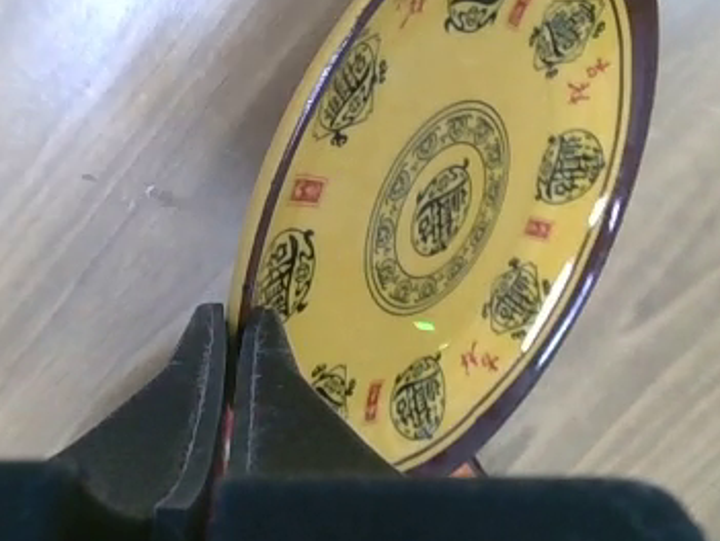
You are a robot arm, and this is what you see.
Query: Would you say the gold saucer at 446,207 or point 288,283 is farther from the camera?
Result: The gold saucer at 446,207.
Query: Along the viewing direction, how far away is point 228,5 in cm?
Result: 23.5 centimetres.
Query: Tell me if point 337,328 is nearer to the camera than 10 centimetres. (Y/N)
Result: N.
